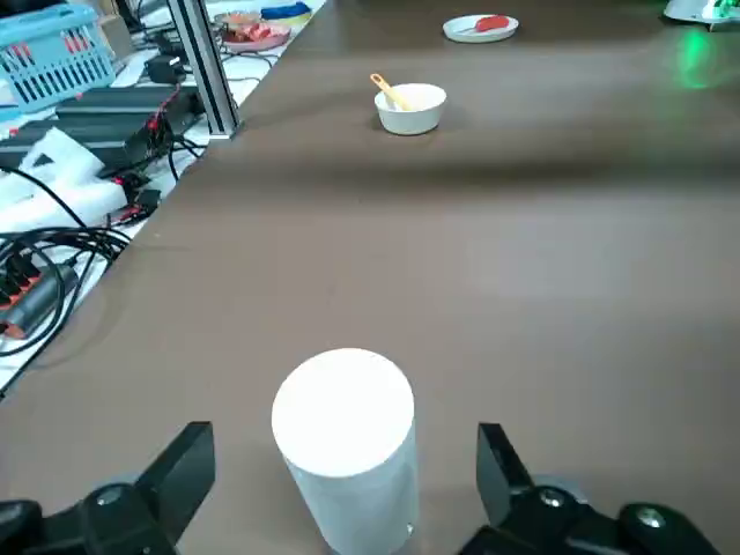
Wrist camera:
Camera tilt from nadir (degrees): 47
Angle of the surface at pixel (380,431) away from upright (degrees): 86
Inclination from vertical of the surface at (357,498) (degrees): 0
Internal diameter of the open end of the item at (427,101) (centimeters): 10.3
